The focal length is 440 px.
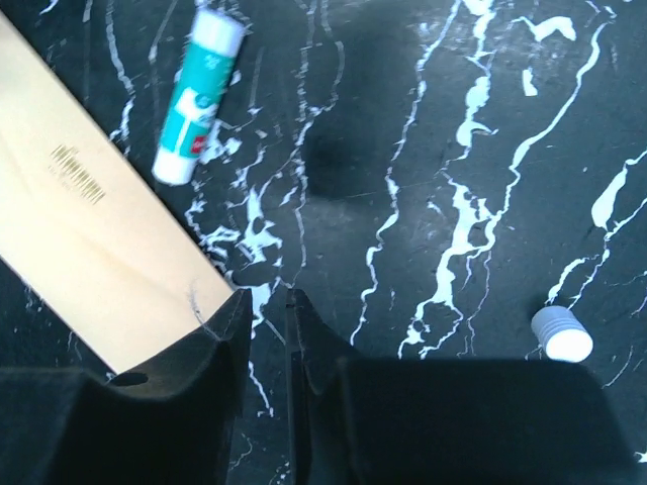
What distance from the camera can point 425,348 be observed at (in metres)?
0.24

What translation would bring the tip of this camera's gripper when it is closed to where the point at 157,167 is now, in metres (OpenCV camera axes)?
(-0.057, -0.054, 0.049)

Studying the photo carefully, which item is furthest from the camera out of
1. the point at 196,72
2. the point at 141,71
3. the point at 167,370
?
the point at 141,71

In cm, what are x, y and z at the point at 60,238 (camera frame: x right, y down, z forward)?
(-14.8, -0.2, 23.4)

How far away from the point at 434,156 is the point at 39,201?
205 millimetres

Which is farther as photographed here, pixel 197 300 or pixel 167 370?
pixel 197 300

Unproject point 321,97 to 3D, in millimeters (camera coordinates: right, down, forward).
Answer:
(-1, -64, 194)

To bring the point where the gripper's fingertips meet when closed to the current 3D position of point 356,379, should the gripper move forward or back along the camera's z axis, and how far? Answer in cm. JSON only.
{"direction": "back", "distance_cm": 11.4}

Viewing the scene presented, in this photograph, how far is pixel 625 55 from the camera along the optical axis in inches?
7.02

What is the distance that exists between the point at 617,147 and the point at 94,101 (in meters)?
0.23

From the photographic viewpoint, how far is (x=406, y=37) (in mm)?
182

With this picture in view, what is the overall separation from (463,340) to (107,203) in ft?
0.66

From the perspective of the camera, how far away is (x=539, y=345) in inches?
9.25

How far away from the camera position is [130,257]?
9.23 inches

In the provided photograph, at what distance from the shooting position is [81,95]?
0.665 ft

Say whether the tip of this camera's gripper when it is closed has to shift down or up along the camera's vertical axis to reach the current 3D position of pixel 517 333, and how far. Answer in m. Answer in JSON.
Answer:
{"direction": "down", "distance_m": 0.028}

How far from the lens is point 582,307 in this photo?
0.22 meters

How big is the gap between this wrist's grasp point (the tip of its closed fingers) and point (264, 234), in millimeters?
80

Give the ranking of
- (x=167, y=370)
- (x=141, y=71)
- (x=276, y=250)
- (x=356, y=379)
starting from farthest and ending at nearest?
(x=276, y=250)
(x=141, y=71)
(x=167, y=370)
(x=356, y=379)

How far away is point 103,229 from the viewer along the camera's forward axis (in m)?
0.23

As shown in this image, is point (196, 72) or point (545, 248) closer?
point (196, 72)

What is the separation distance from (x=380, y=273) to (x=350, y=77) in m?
0.10

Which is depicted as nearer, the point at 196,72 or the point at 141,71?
the point at 196,72

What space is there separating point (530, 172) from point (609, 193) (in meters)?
0.04

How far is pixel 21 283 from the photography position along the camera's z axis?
0.25 meters

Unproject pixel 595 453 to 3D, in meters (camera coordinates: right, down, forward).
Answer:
(0.019, 0.014, 0.031)

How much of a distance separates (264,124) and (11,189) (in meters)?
0.15
